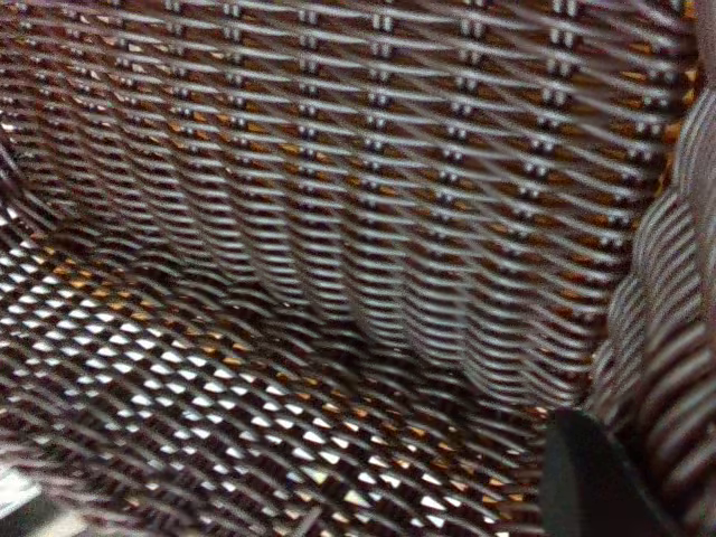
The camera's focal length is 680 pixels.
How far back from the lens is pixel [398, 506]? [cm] 20
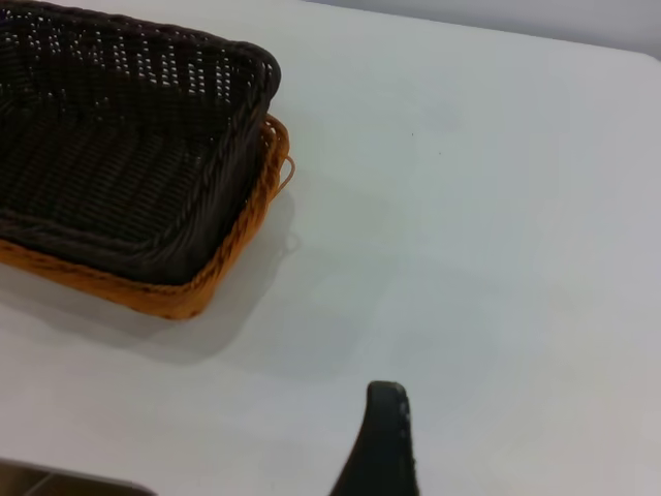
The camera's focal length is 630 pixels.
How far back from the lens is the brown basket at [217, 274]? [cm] 46
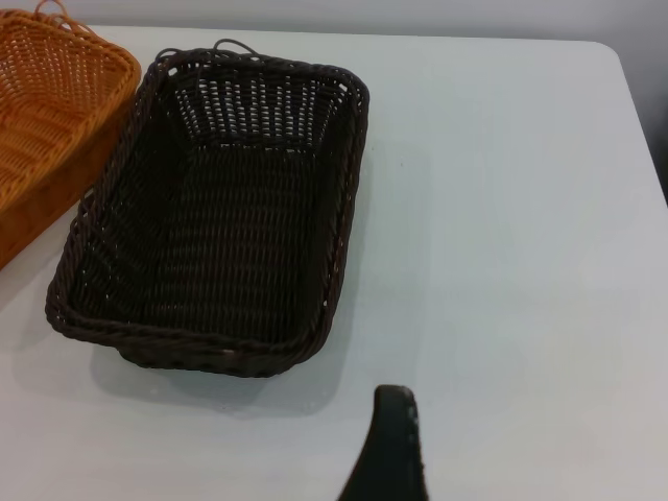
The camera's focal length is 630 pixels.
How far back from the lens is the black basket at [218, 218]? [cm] 60
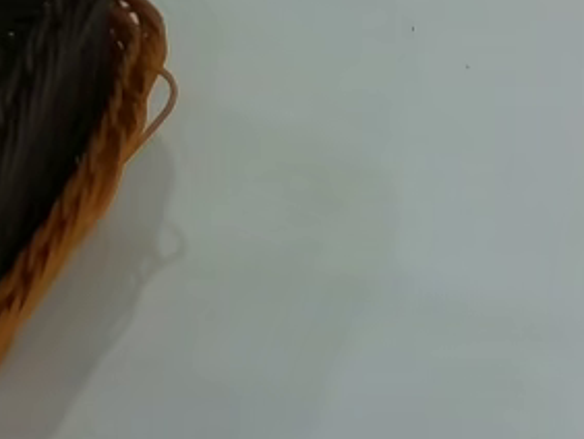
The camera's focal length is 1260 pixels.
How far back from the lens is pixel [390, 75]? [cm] 64
